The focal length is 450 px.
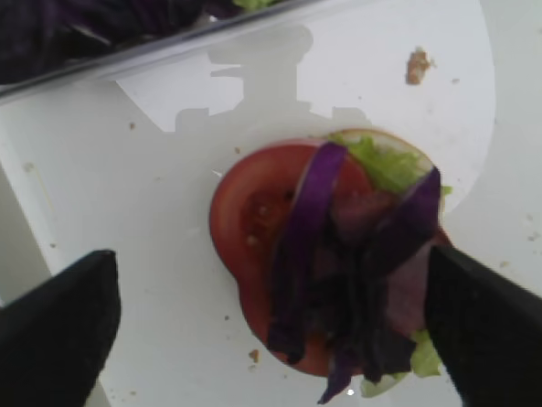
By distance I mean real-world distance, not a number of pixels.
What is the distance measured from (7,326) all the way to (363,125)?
14.0 centimetres

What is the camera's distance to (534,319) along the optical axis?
79 mm

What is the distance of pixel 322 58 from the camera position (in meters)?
0.170

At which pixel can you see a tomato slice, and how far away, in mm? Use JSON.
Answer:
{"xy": [251, 215], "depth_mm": 160}

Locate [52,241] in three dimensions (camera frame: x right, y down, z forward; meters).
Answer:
(-0.093, 0.016, 0.194)

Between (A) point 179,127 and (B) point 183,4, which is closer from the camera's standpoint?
(B) point 183,4

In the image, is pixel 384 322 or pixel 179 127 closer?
pixel 384 322

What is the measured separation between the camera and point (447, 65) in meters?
0.172

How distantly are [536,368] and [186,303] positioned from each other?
0.159 metres

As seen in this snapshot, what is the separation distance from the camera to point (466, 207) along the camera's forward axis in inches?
7.51

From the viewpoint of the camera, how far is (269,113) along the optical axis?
0.177 metres

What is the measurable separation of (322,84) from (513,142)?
8.1 centimetres

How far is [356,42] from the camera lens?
0.169 metres

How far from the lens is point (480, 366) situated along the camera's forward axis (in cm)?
8.3

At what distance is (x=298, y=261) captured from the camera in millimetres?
141

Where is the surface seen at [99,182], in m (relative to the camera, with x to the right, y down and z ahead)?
(-0.071, -0.009, 0.186)

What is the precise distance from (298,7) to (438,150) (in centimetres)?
8.0

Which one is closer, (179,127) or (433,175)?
(433,175)
